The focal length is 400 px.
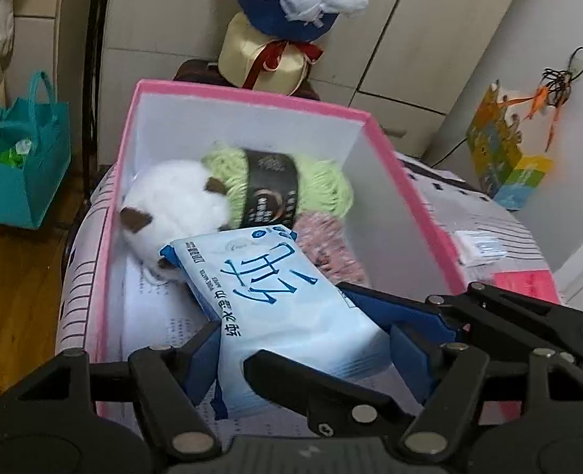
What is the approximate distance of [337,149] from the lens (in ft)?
1.164

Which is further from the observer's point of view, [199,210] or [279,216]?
[279,216]

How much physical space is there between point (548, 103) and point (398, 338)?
2.984ft

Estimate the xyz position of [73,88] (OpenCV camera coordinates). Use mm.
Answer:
(-678, -455, 1033)

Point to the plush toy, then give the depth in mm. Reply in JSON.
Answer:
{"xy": [174, 214], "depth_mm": 239}

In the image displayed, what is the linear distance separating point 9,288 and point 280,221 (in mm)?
926

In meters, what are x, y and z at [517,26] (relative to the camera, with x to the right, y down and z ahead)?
(0.654, -0.615, 0.902)

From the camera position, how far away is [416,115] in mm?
1164

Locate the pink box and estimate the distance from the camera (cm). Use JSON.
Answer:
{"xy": [414, 204], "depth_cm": 27.6}

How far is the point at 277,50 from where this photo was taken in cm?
72.8

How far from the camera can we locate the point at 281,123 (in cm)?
32.5

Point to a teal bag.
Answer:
(21,162)

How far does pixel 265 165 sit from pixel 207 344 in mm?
196

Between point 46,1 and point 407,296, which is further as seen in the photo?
point 46,1

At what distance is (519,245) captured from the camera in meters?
0.519

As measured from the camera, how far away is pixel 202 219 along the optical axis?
0.247 meters

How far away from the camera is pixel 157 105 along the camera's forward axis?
0.290 meters

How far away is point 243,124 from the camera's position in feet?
1.046

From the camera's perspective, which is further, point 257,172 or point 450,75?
point 450,75

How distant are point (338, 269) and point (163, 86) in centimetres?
19.5
